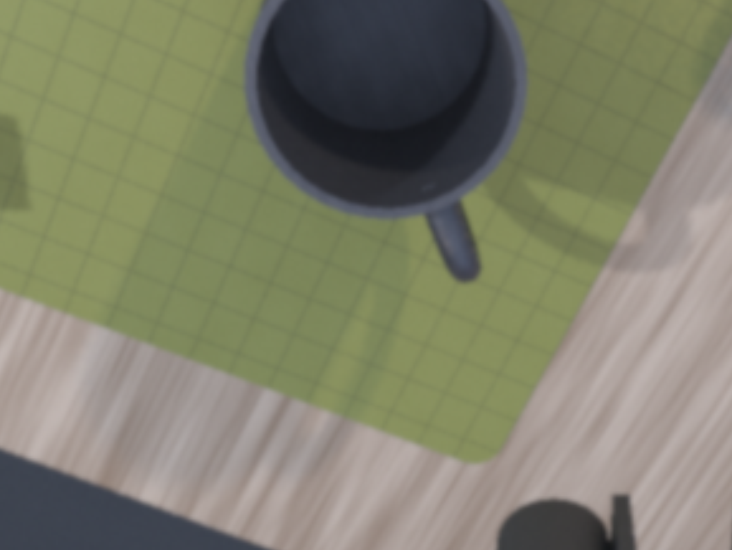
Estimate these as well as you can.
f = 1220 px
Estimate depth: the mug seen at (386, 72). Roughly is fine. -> approximately 400 millimetres
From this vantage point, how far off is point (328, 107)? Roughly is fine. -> approximately 404 millimetres
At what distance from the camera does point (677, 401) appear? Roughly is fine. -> approximately 453 millimetres
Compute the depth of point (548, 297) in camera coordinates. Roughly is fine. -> approximately 435 millimetres
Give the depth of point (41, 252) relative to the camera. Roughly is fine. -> approximately 427 millimetres
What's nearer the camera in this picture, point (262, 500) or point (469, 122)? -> point (469, 122)
